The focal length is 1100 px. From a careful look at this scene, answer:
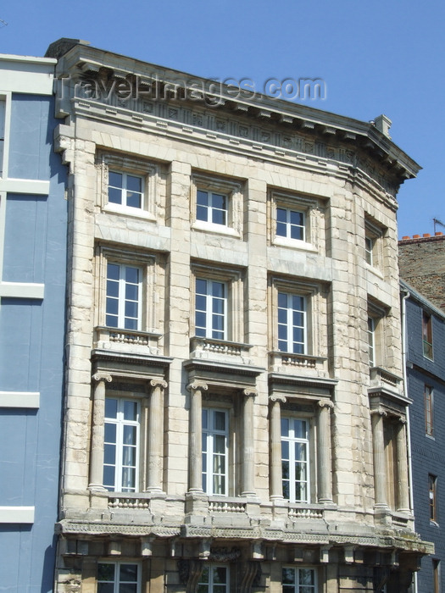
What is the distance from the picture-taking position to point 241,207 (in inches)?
1275

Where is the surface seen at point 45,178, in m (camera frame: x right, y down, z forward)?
(-4.69, -3.13, 29.05)

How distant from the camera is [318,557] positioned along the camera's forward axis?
3053cm

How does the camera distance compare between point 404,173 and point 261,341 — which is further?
point 404,173

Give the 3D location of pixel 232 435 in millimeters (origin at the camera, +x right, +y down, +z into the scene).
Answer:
(281, 3854, 30344)

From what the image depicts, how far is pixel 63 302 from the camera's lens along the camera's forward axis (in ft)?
93.0

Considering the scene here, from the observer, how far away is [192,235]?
101ft

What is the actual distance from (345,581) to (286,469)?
3.56m

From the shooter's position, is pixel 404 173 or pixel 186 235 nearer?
pixel 186 235

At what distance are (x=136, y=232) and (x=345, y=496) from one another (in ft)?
31.9

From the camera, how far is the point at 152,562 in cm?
2789

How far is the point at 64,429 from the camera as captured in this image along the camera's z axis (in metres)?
27.3

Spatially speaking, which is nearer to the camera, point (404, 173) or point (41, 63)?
point (41, 63)

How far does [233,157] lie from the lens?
32406mm

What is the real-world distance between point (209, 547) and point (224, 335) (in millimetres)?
6230

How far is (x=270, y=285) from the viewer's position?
32219mm

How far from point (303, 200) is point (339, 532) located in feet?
33.0

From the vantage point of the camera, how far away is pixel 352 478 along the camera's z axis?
31938mm

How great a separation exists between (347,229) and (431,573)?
12592 mm

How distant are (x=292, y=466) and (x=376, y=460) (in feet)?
10.4

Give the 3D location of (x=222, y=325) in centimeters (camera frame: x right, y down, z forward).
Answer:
(0, 84, 3150)
